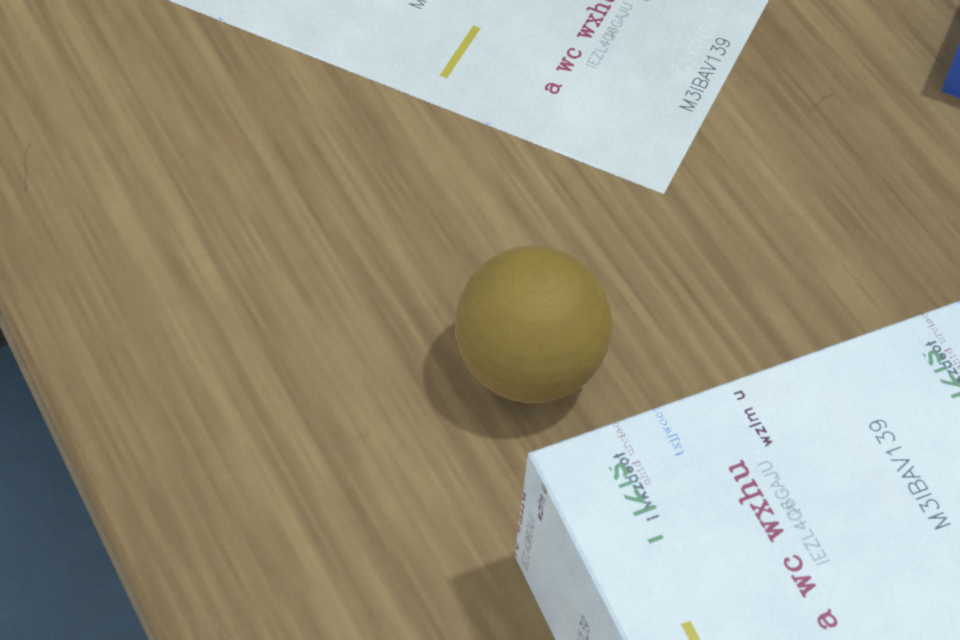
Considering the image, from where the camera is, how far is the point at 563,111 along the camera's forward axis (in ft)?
1.809

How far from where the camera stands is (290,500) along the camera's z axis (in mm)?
469

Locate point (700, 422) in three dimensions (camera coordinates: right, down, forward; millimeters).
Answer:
(53, 25, 424)

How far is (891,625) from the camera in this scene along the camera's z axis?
0.396 meters

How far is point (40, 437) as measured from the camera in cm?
122.0

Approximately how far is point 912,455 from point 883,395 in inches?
0.69

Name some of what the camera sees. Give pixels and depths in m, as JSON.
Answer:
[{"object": "ball", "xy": [533, 324], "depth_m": 0.457}]

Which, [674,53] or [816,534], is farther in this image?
[674,53]

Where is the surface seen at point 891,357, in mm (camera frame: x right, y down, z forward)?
(102, 9, 437)

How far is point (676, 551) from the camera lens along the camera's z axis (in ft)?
1.325

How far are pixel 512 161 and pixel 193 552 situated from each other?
0.160 meters

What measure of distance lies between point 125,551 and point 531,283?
12.7 centimetres

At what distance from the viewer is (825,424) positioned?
425 millimetres

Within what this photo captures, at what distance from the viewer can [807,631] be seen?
0.394 m

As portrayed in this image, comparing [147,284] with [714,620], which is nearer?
[714,620]

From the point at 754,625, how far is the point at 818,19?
25.5 cm

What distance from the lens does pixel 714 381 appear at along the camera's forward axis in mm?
496

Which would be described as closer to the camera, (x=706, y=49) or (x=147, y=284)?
(x=147, y=284)
